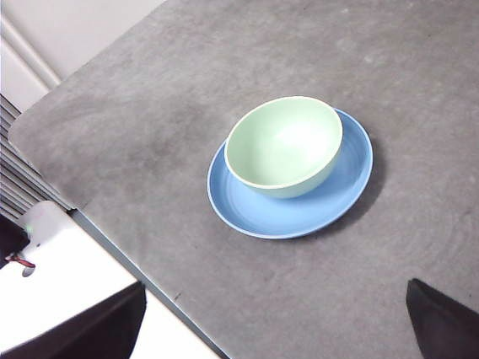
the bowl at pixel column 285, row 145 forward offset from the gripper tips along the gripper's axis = 36.5 centimetres
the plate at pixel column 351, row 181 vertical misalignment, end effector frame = Down by 6.3 centimetres
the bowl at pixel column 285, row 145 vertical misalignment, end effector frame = Down by 3.5 centimetres
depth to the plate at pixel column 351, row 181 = 42.9 centimetres
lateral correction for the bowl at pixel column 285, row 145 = Right by 1.1 centimetres
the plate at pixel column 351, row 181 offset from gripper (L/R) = Right by 8.4 centimetres
